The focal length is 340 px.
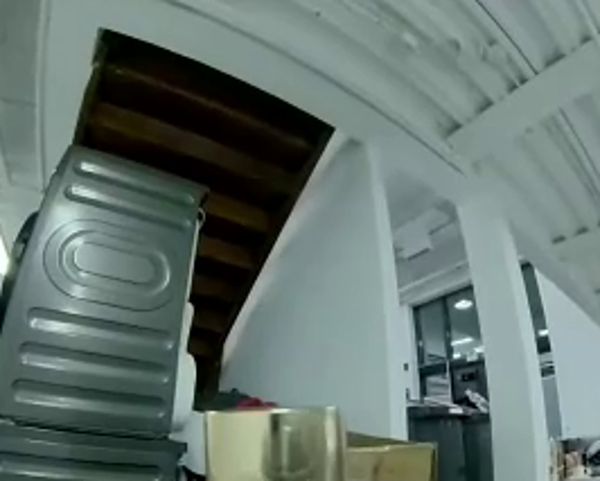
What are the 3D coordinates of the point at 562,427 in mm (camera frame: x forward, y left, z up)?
(4205, -4345, -2687)

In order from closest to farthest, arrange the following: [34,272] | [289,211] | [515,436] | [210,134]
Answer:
[34,272] → [515,436] → [210,134] → [289,211]

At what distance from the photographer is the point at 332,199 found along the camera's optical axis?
6.338 feet

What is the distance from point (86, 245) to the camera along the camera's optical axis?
0.83 meters

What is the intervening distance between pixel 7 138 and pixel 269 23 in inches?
66.49

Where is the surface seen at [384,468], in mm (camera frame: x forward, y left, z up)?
(738, -235, -575)

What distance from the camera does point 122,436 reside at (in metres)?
0.66

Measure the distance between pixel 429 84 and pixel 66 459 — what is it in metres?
2.17

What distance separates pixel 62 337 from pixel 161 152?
121.7cm

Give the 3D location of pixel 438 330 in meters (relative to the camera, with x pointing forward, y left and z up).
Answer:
(5.972, -2.604, -1.572)

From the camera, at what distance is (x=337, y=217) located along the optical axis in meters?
1.84

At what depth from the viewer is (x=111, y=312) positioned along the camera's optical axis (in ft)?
2.60

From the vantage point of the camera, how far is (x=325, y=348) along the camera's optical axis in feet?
5.06

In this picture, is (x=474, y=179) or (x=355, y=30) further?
(x=474, y=179)

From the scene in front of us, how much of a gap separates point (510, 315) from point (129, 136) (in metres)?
2.14

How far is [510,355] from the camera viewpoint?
5.138 feet

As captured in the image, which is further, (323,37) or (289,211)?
(289,211)

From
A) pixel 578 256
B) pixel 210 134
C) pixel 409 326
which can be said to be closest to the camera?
pixel 210 134

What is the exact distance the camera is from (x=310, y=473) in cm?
5.7

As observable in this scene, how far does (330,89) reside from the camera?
5.133ft

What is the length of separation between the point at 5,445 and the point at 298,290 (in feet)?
5.13

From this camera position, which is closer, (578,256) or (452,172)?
(452,172)

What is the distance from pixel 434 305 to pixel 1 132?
6572mm
